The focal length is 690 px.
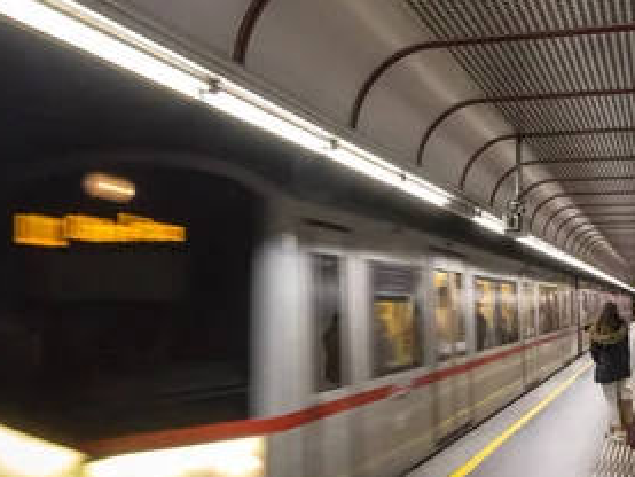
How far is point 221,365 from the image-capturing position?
364cm

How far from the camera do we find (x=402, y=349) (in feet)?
18.6

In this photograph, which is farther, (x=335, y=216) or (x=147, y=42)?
(x=335, y=216)

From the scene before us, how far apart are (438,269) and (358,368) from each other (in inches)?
87.1

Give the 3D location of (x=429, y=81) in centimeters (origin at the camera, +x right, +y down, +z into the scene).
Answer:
(98, -132, 592)

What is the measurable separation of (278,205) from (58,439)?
68.1 inches

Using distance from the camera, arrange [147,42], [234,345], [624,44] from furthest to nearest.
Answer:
[624,44]
[234,345]
[147,42]

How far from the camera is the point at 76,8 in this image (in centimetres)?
252

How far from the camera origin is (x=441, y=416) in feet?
21.7

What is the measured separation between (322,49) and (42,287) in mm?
2334

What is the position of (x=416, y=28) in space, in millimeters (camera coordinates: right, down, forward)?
(668, -1360, 4624)

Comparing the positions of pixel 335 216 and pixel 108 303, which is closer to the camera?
pixel 108 303

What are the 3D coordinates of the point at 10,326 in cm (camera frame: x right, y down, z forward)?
(-168, 52, 420)

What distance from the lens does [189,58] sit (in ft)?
9.88

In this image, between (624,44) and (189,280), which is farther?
(624,44)

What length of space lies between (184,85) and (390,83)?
2.89 m

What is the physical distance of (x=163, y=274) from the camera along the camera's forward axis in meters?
3.71

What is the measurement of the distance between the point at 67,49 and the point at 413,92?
142 inches

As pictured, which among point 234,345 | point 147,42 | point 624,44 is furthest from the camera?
point 624,44

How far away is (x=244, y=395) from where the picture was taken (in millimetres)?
3622

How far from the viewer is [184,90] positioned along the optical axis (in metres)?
3.25

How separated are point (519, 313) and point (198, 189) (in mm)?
7796

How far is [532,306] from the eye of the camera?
37.7 ft
